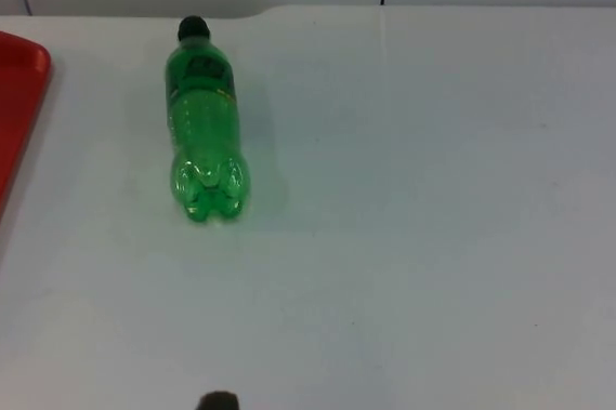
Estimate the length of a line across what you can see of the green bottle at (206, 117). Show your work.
Real span ≈ 5.7 cm
Edge pixels: (167, 120), (237, 116)
Span in pixels = √((237 - 167)² + (120 - 116)²) = 70 px
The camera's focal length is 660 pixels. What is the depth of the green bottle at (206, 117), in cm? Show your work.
Depth = focal length × real span / span in pixels = 660 × 5.7 / 70 = 53.7 cm
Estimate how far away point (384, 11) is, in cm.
72.0
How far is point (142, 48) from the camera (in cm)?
68.2
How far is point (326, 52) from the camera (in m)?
0.672
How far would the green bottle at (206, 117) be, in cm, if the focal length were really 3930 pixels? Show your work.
Depth = focal length × real span / span in pixels = 3930 × 5.7 / 70 = 320.0 cm
